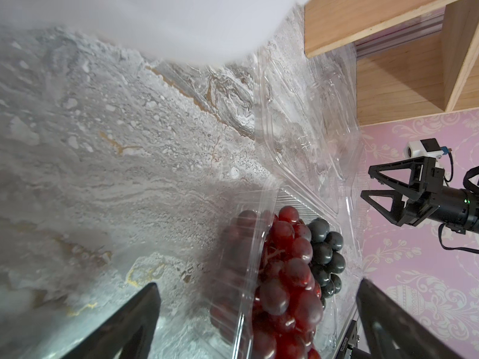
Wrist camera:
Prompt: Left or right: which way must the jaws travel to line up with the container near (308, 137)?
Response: Right.

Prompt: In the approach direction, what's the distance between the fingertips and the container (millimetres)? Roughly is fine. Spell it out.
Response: Two hundred forty-nine millimetres.

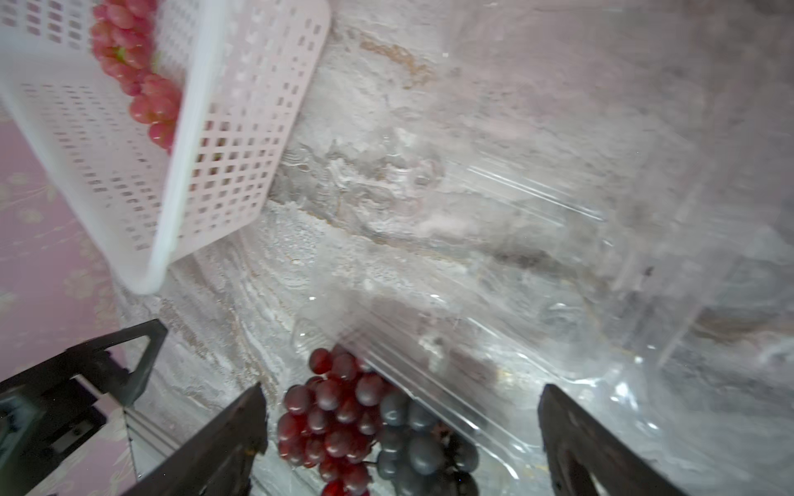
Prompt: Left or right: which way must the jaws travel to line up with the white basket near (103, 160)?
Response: Left.

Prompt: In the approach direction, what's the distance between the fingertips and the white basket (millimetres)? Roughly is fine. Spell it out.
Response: Two hundred nine millimetres.

